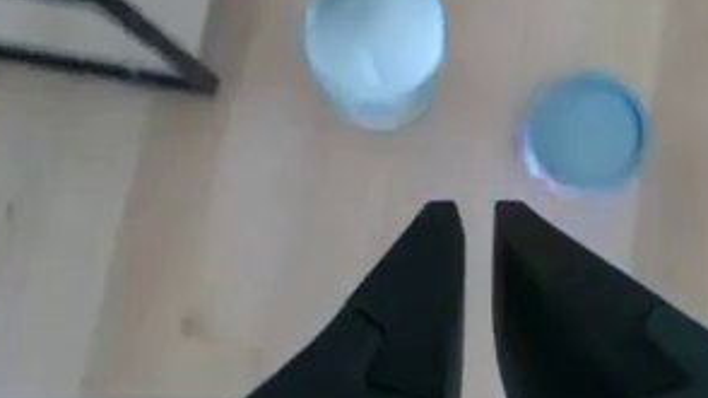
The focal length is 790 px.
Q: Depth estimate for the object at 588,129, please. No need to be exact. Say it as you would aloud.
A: Forty-two centimetres
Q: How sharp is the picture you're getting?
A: Quite blurry.
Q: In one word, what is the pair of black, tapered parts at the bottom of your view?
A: Gripper
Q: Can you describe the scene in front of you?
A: I'm looking down at a pale, wood-like surface, with the two dark fingers of my gripper at the bottom. Near the top is a pale, whitish-blue rounded item that looks like a cup, and to the right is a round item with a flat grey-blue top. A dark, angled bar sticks in from the upper left.
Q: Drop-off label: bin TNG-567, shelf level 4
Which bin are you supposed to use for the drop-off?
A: The drop-off bin is TNG-567.
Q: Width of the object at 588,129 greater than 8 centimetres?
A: No
